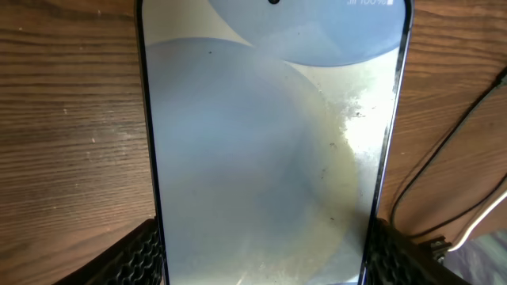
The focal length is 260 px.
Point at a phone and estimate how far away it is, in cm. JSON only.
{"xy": [272, 72], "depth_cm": 7.5}
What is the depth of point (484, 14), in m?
0.203
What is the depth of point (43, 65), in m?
0.129
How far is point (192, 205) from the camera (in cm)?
8.7
